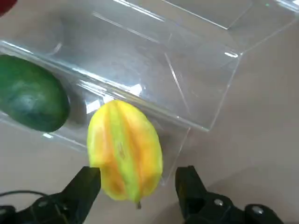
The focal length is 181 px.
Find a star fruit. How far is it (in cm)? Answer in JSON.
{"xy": [124, 149], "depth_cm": 15.8}
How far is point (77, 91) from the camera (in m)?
0.244
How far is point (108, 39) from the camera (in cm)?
24.6
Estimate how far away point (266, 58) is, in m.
0.259
